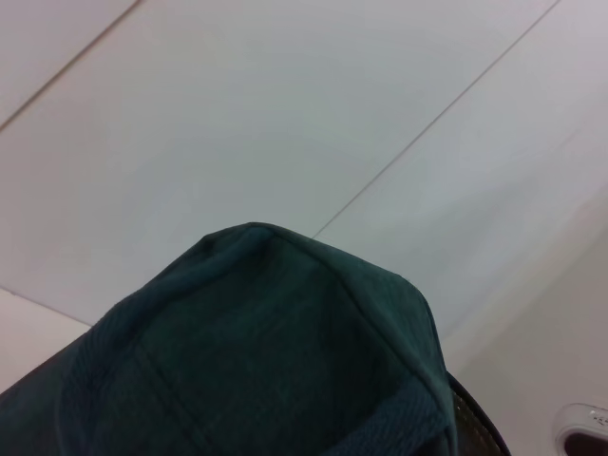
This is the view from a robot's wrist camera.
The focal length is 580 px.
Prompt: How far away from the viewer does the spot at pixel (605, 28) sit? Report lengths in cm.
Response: 81.5 cm

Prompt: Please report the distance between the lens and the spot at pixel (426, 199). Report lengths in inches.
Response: 31.2 in

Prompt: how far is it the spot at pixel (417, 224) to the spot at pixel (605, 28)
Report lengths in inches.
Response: 14.9 in

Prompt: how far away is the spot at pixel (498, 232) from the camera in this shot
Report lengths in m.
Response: 1.045 m

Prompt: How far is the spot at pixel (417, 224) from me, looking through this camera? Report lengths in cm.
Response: 82.5 cm

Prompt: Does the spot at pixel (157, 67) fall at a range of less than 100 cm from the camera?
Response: Yes

